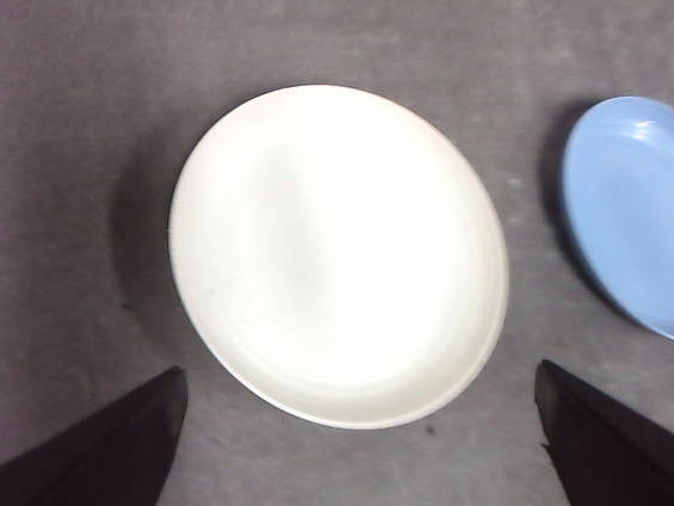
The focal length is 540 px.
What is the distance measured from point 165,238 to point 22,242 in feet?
0.221

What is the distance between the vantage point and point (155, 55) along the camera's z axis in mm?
334

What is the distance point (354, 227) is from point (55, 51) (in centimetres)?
19.8

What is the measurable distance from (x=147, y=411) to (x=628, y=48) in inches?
21.02

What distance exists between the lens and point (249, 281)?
312mm

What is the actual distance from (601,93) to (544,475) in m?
0.317

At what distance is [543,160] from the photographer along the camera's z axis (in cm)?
41.2

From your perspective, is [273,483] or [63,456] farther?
[273,483]

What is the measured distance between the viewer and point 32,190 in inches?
11.43

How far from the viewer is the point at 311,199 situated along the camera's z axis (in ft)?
1.111

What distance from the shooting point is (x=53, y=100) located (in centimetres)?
30.7

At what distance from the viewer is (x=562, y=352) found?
1.206 ft

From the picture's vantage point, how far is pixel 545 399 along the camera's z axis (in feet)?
0.371

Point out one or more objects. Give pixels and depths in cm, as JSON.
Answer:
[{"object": "blue plate", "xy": [655, 218], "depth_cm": 42.6}, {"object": "white plate", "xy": [339, 254], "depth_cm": 33.4}]

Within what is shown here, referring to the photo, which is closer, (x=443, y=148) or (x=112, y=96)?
(x=112, y=96)

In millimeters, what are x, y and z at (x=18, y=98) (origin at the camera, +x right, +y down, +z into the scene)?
(-171, -83, 301)

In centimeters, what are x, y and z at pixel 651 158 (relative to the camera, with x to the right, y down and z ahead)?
(26.4, -8.0, 44.5)

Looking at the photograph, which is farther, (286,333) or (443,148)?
(443,148)
